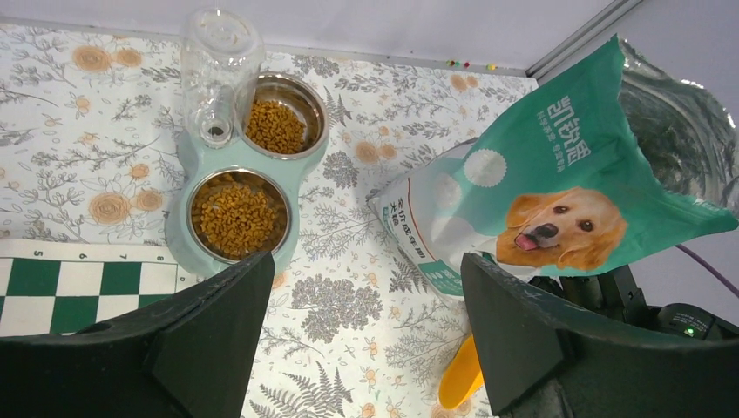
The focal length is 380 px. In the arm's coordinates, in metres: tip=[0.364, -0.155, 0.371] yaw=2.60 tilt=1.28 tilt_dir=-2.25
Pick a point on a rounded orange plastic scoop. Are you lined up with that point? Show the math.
Rounded orange plastic scoop: pixel (463, 382)
Where the gripper would land if it went straight down: (242, 328)
Error right in the picture ≈ 0.286 m
Error up in the picture ≈ -0.064 m
Picture right, in the arm's axes = (cos(yaw), sin(yaw)) = (cos(2.60), sin(2.60)) = (-0.857, 0.516)
Picture up, in the arm's axes = (-sin(yaw), cos(yaw)) = (-0.516, -0.857)
Move = error right × picture right + error up × picture up = 0.286 × (-0.857, 0.516) + (-0.064) × (-0.516, -0.857) = (-0.212, 0.202) m
Target = tip + move = (0.364, -0.155) + (-0.212, 0.202) = (0.152, 0.047) m
Distance to move = √((-0.212)² + 0.202²) = 0.293 m
Lined up (within 0.02 m)? 0.293 ≥ 0.02, so no
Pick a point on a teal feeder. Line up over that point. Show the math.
Teal feeder: pixel (234, 163)
Where the gripper would land if it went straight down: (242, 328)
Error right in the picture ≈ -0.040 m
Error up in the picture ≈ 0.188 m
Picture right, in the arm's axes = (cos(yaw), sin(yaw)) = (cos(2.60), sin(2.60)) = (-0.857, 0.516)
Picture up, in the arm's axes = (-sin(yaw), cos(yaw)) = (-0.516, -0.857)
Move = error right × picture right + error up × picture up = -0.040 × (-0.857, 0.516) + 0.188 × (-0.516, -0.857) = (-0.063, -0.182) m
Target = tip + move = (0.364, -0.155) + (-0.063, -0.182) = (0.301, -0.337) m
Distance to move = √((-0.063)² + (-0.182)²) = 0.193 m
Lined up already (within 0.02 m)? 0.193 ≥ 0.02, so no
